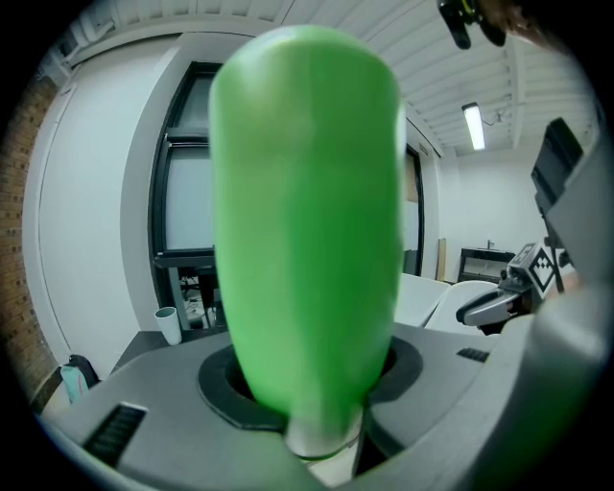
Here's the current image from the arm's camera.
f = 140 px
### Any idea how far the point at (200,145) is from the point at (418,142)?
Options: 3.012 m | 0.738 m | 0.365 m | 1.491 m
3.012 m

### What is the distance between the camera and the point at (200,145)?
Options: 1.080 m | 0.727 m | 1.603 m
0.727 m

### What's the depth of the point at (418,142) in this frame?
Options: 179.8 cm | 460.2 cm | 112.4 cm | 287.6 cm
179.8 cm

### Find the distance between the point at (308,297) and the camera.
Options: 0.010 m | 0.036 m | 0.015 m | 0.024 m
0.036 m

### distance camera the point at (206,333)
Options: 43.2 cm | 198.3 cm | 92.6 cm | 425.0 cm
43.2 cm

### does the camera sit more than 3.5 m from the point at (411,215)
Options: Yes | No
No

